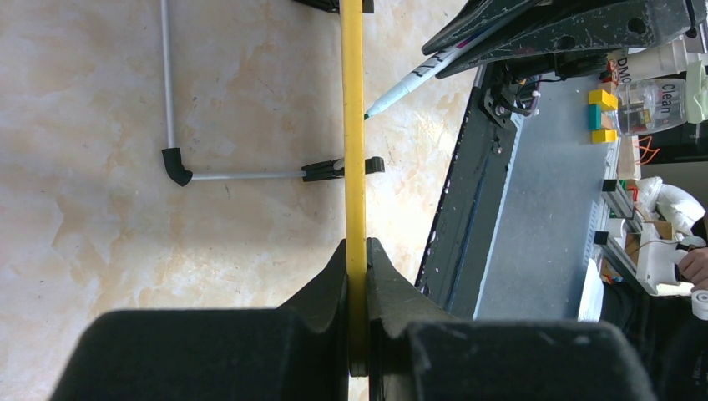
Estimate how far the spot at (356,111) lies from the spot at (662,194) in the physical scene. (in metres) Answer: My estimate is 3.926 metres.
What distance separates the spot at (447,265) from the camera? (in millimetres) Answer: That's 434 millimetres.
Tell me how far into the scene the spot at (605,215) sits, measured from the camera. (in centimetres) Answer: Depth: 83.5 centimetres.
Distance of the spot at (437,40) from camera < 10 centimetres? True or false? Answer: false
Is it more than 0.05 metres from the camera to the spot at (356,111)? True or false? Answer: true
